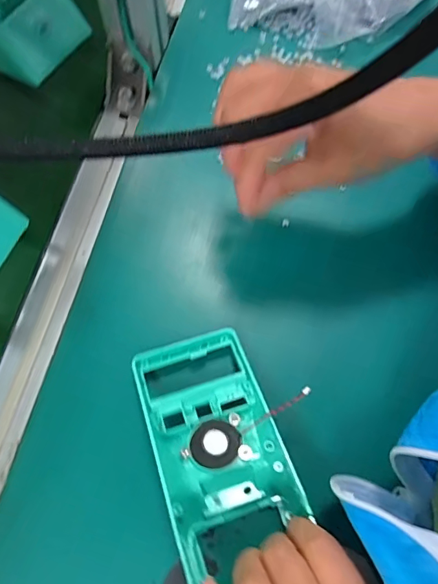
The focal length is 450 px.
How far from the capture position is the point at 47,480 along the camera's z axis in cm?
31.3

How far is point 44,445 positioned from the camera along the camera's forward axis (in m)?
0.320

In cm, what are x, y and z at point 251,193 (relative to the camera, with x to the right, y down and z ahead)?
(2.0, -5.7, 28.8)

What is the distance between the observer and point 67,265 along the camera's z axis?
0.368m

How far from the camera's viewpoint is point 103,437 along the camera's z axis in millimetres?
333

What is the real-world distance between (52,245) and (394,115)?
26.9 cm

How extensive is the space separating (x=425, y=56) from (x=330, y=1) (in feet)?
0.484

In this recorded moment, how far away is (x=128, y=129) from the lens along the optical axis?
42.3cm

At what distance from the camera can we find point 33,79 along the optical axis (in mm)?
407

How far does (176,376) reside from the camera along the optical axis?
0.329 metres

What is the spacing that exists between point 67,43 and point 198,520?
0.410 m

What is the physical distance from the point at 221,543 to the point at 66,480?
0.407 feet

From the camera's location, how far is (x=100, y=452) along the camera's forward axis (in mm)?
329

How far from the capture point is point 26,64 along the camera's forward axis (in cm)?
40.0

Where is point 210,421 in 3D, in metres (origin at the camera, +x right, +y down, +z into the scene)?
(-0.006, 0.093, 0.299)

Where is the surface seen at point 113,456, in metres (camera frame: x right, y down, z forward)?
(-0.082, 0.130, 0.330)
